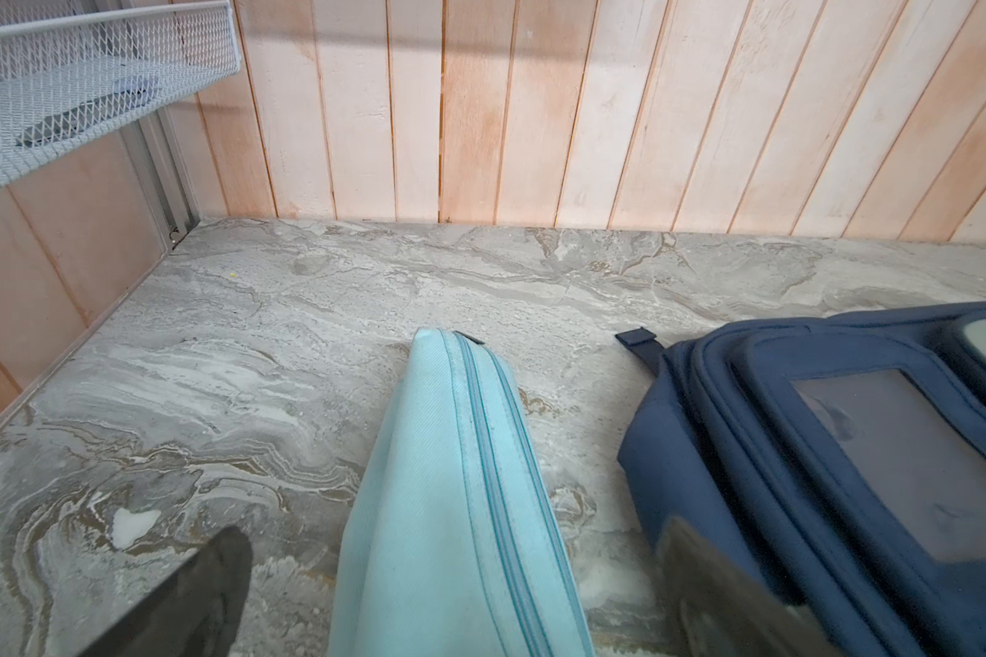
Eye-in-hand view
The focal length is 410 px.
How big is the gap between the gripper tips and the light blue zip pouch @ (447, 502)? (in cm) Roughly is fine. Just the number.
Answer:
7
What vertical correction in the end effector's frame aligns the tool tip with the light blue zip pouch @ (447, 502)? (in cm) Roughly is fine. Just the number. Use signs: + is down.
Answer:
5
